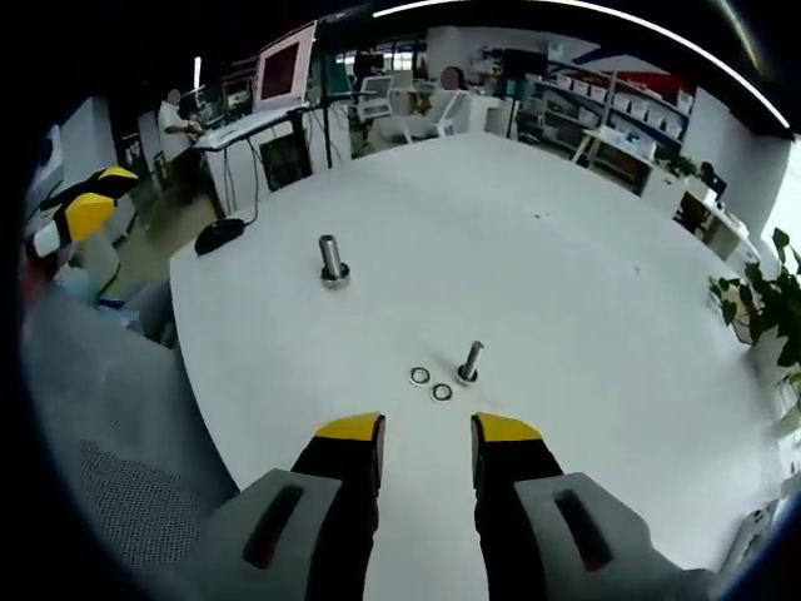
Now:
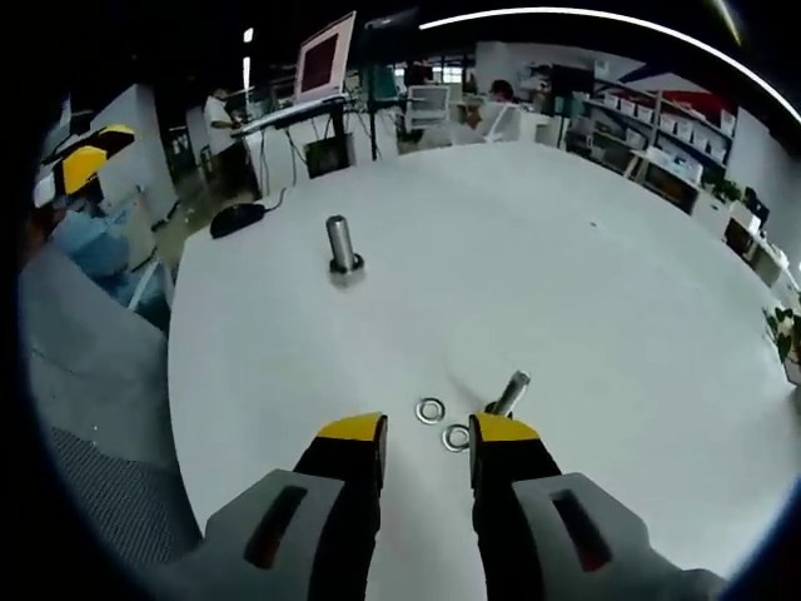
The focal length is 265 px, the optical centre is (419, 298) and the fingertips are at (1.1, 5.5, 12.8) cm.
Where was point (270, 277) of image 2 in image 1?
[267, 288]
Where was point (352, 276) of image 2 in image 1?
[341, 282]
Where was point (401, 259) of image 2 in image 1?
[378, 264]
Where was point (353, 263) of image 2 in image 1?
[341, 271]
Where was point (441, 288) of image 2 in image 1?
[413, 286]
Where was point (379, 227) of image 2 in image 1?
[355, 235]
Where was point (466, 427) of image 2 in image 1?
[446, 385]
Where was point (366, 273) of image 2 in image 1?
[351, 278]
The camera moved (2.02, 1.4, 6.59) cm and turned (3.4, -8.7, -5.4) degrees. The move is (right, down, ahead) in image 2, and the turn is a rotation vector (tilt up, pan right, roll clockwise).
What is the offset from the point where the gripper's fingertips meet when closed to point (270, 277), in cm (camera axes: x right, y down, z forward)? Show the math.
Match in image 1: (267, 288)
Lens distortion: significant, but it mostly cancels in the depth
Corrected for the turn = (267, 288) rotated by (-3.4, 8.7, 5.4) degrees = (317, 292)
Shift in x = 317 − 270 = 47 px
Pixels from centre = 317 − 419 = -102 px
Depth = (focal length × move right − pixels from centre × move ahead) / shift = (265 × 2.02 − (-102) × 6.59) / 47 = (535.3 − (-672.18)) / 47 = 1207.48 / 47 = 25.7 cm
Right of the camera ≈ -16.3 cm
Down from the camera ≈ -2.3 cm
From the fingertips = (right, down, depth) − fingertips = (-16.3, -2.3, 25.7) − (1.1, 5.5, 12.8) = (-17.4, -7.8, 12.9) cm
Between the fingers? no
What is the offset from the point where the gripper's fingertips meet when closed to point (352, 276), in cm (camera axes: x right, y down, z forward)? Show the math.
Match in image 1: (341, 282)
Lens distortion: small
Corrected for the turn = (341, 282) rotated by (-3.4, 8.7, 5.4) degrees = (384, 293)
Shift in x = 384 − 352 = 32 px
Pixels from centre = 384 − 419 = -35 px
Depth = (focal length × move right − pixels from centre × move ahead) / shift = (265 × 2.02 − (-35) × 6.59) / 32 = (535.3 − (-230.65)) / 32 = 765.95 / 32 = 23.9 cm
Right of the camera ≈ -6.2 cm
Down from the camera ≈ -2.1 cm
From the fingertips = (right, down, depth) − fingertips = (-6.2, -2.1, 23.9) − (1.1, 5.5, 12.8) = (-7.3, -7.6, 11.1) cm
Between the fingers? no
